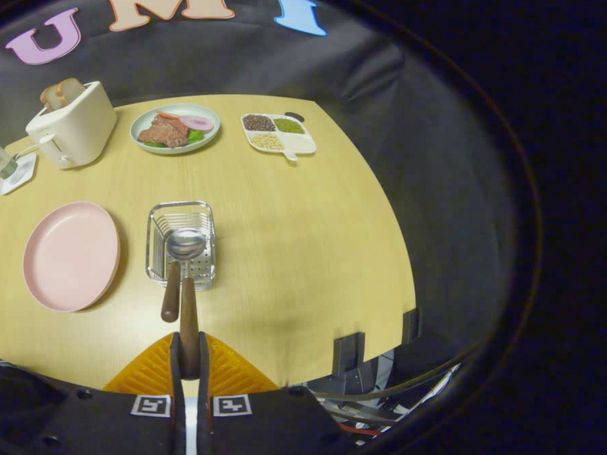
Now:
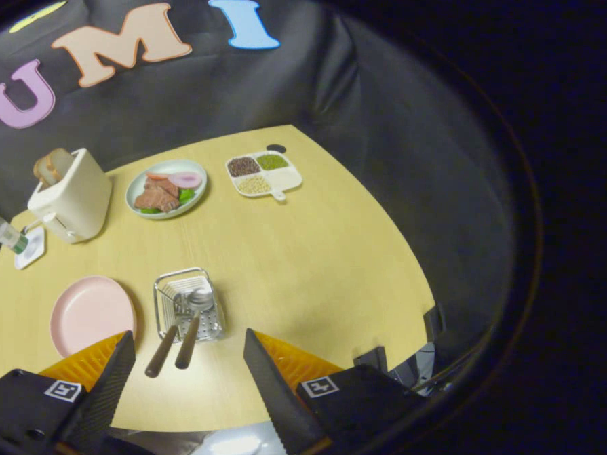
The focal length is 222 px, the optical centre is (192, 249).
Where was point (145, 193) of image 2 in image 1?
[152, 128]
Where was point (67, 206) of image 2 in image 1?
[67, 130]
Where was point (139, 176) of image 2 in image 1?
[148, 113]
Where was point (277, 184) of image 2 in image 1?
[290, 146]
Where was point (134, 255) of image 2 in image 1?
[127, 187]
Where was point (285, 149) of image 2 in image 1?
[303, 119]
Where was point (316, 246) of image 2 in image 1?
[317, 212]
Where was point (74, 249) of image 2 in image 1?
[64, 175]
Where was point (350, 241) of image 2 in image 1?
[350, 216]
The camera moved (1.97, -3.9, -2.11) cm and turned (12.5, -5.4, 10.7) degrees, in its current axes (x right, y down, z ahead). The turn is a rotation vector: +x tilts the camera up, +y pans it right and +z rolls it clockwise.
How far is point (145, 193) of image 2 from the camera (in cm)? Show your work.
Match in image 1: (152, 128)
Lens distortion: too large to triangulate
Depth: about 49.6 cm
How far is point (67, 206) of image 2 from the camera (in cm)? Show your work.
Match in image 1: (67, 130)
Lens distortion: too large to triangulate
Depth: about 39.9 cm
